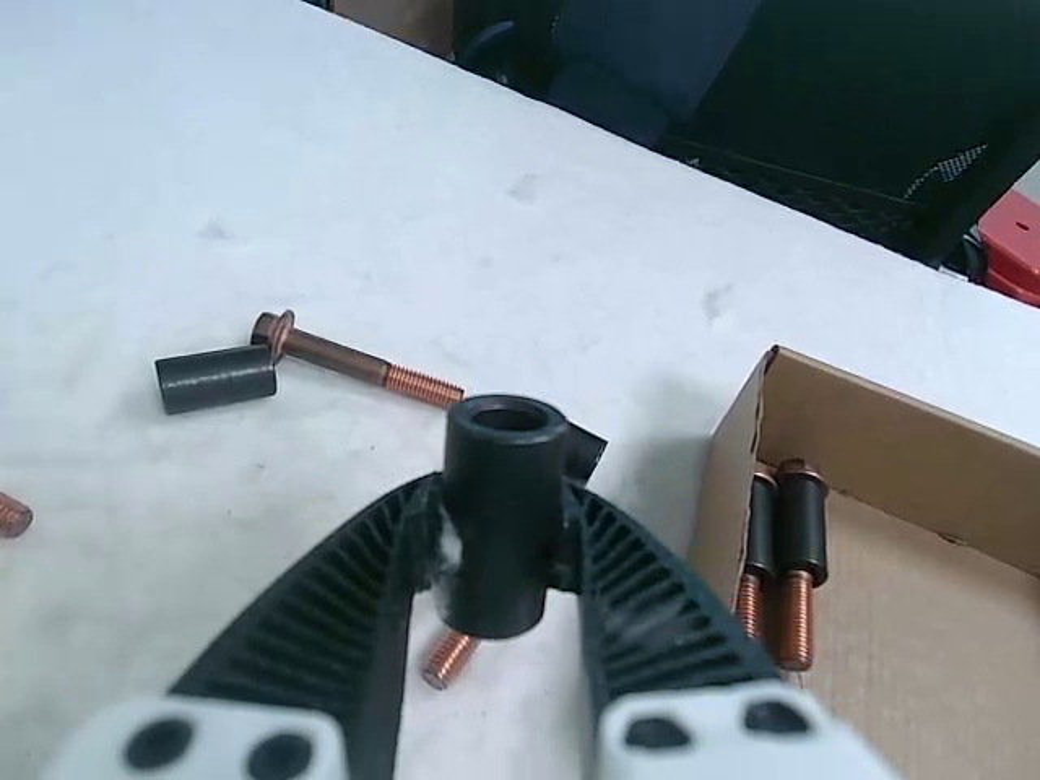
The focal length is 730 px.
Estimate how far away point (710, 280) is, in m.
0.353
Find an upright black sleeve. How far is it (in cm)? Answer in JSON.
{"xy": [506, 463], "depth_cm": 11.9}
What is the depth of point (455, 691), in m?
0.198
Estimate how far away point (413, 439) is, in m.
0.249
